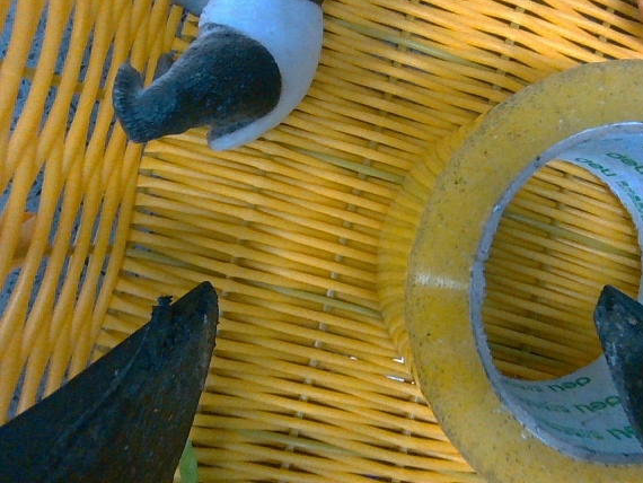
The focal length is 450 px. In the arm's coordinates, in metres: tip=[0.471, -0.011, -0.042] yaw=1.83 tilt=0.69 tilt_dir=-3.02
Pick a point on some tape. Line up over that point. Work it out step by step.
Tape: at (637, 122)
Going straight down, the gripper lands at: (406, 300)
Offset right in the image: about 0.052 m
Offset up in the image: about 0.042 m
Image right, in the arm's axes = (cos(yaw), sin(yaw)) = (cos(1.83), sin(1.83)) = (-0.256, 0.967)
Image up, in the arm's axes = (-sin(yaw), cos(yaw)) = (-0.967, -0.256)
Move = offset right * image right + offset up * image up = 0.052 * (-0.256, 0.967) + 0.042 * (-0.967, -0.256) = (-0.054, 0.040) m
Goal = tip + move = (0.471, -0.011) + (-0.054, 0.040) = (0.417, 0.029) m
Length of the move = sqrt((-0.054)^2 + 0.040^2) = 0.067 m
Lined up to begin with (within 0.02 m)? 0.067 >= 0.02, so no
